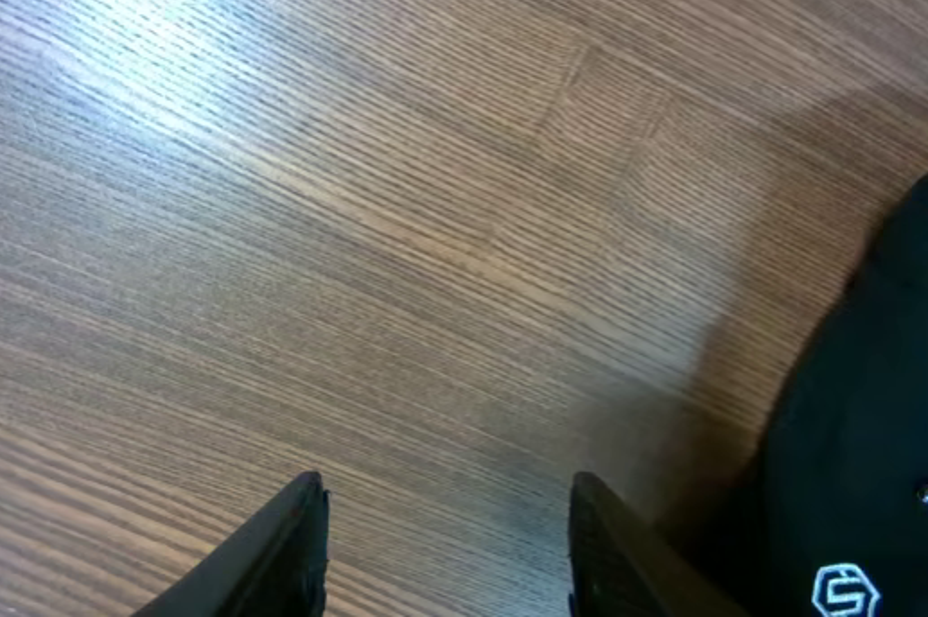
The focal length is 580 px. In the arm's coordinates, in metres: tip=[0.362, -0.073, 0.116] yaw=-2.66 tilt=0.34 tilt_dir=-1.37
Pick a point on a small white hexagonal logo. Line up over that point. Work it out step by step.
Small white hexagonal logo: pixel (849, 592)
Where the gripper would land: (418, 340)
Offset right in the picture ≈ 0.146 m
Offset up in the picture ≈ -0.079 m
Picture right, in the arm's axes = (cos(yaw), sin(yaw)) = (cos(-2.66), sin(-2.66)) = (-0.886, -0.463)
Picture up, in the arm's axes = (-sin(yaw), cos(yaw)) = (0.463, -0.886)
Move = offset right * picture right + offset up * picture up = 0.146 * (-0.886, -0.463) + (-0.079) * (0.463, -0.886) = (-0.166, 0.002) m
Target = tip + move = (0.362, -0.073) + (-0.166, 0.002) = (0.196, -0.071) m
Length of the move = sqrt((-0.166)^2 + 0.002^2) = 0.166 m
Lined up before the move (within 0.02 m)? 0.166 >= 0.02, so no
